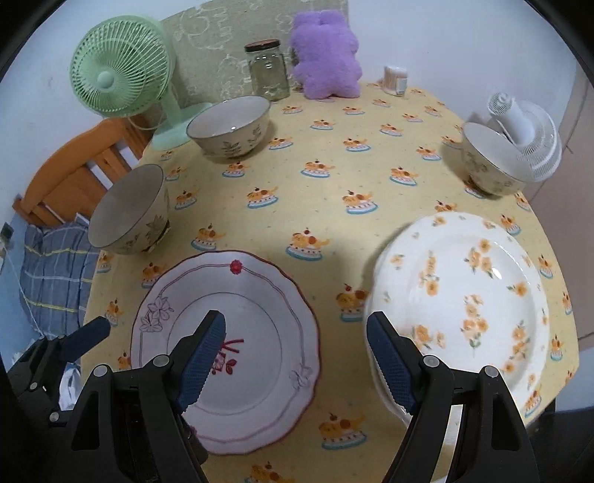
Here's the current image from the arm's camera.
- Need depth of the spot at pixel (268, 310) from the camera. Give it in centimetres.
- 19.1 cm
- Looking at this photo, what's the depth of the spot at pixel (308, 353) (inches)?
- 6.0 in
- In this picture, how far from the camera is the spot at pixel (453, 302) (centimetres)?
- 16.7 cm
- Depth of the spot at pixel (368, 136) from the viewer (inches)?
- 12.3 in
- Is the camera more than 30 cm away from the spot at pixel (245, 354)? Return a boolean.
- false
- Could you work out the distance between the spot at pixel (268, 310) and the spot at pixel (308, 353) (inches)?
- 2.2 in
